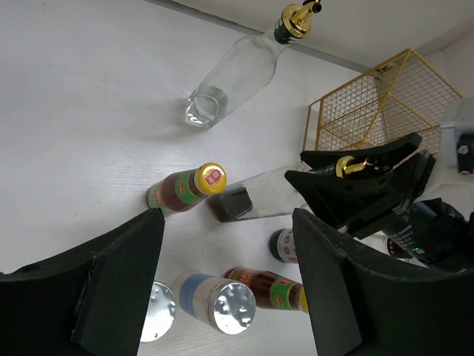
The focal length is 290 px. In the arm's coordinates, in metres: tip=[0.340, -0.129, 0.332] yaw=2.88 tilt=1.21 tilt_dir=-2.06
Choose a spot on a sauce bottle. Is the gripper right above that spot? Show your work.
Sauce bottle: pixel (275, 292)
Where the gripper would land: (122, 242)
Gap right in the image ≈ 0.174 m
Gap up in the image ≈ -0.066 m
Image right, in the arm's axes = (cos(yaw), sin(yaw)) = (cos(2.88), sin(2.88)) = (-0.966, 0.259)
Image up, in the arm's axes = (-sin(yaw), cos(yaw)) = (-0.259, -0.966)
Move = gap right * image right + gap up * image up = 0.174 * (-0.966, 0.259) + (-0.066) * (-0.259, -0.966) = (-0.151, 0.109) m
Target = tip + move = (0.340, -0.129) + (-0.151, 0.109) = (0.189, -0.020) m
Distance to move = sqrt((-0.151)^2 + 0.109^2) = 0.186 m
Lined up (within 0.02 m)? 0.186 >= 0.02, so no
